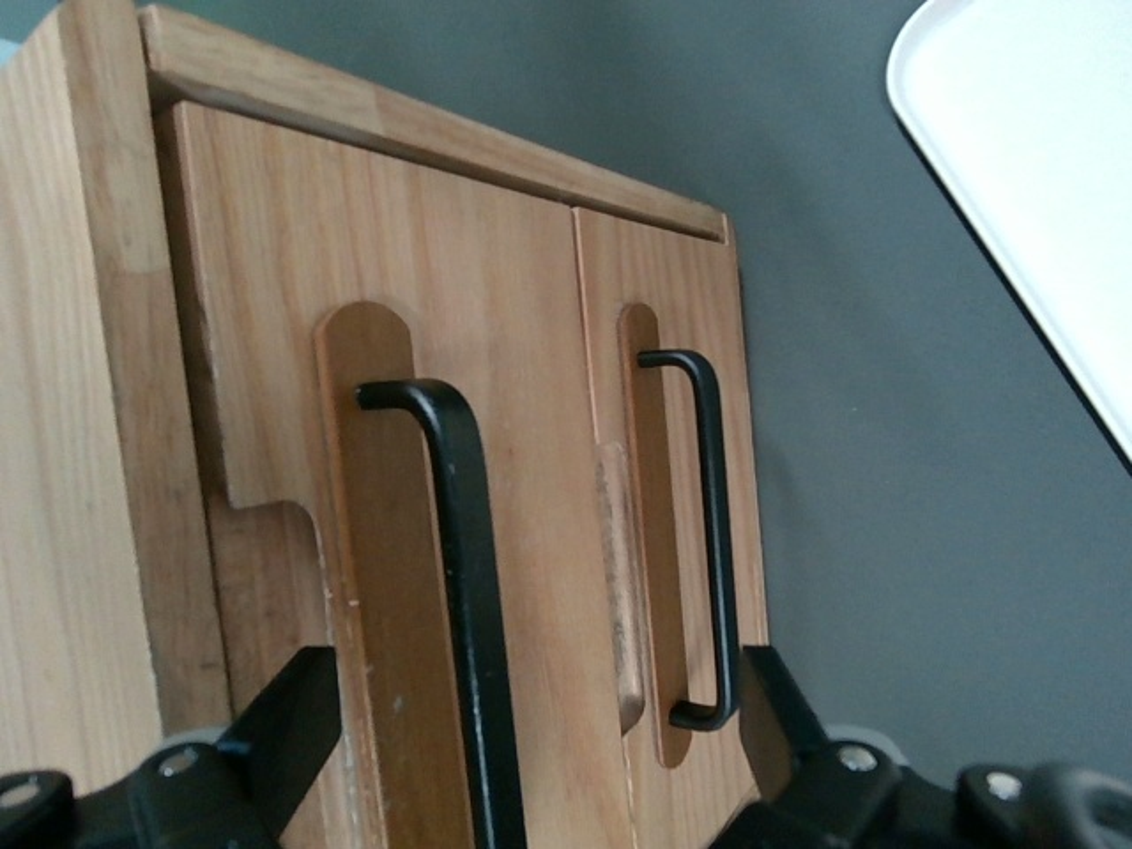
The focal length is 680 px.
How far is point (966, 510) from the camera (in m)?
0.35
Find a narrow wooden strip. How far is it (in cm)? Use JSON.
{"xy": [206, 62], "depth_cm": 15.0}
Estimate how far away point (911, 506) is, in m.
0.37
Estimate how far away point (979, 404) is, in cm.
34.1
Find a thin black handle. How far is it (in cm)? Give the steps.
Position in the image: (437, 407)
Edge pixels: (408, 381), (523, 808)
Span in pixels = sqrt((523 - 408)^2 + (808 - 381)^2) = 442 px
Actual span: about 11.3 cm
Depth = focal length * actual span / span in pixels = 680 * 11.3 / 442 = 17.4 cm
